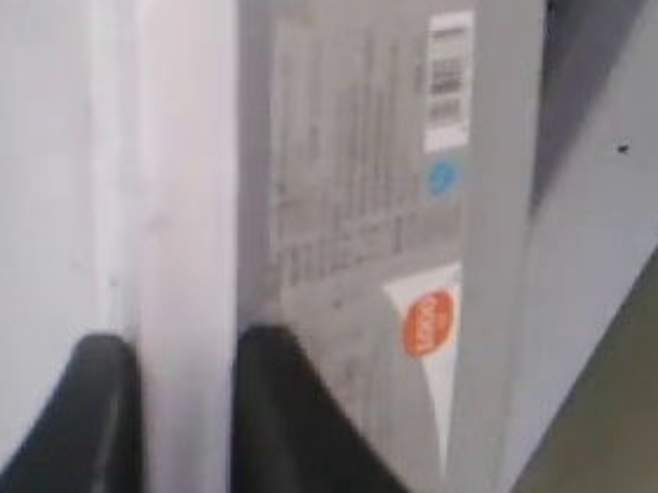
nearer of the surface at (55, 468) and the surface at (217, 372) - the surface at (55, 468)
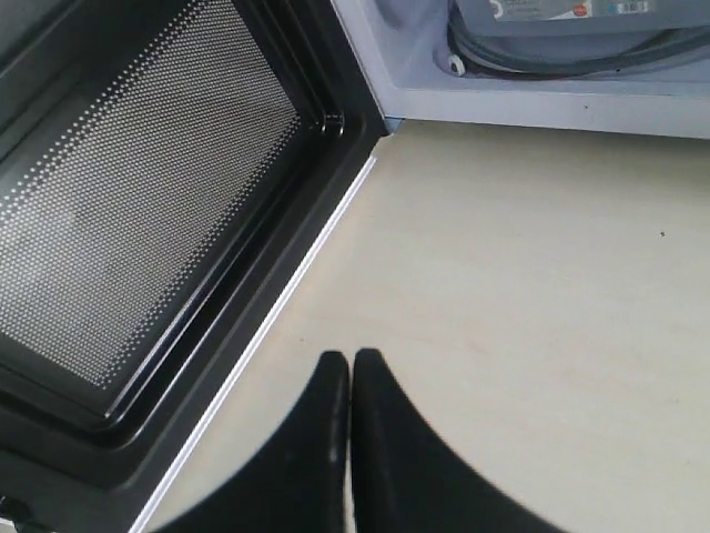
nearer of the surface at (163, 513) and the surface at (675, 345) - the surface at (675, 345)
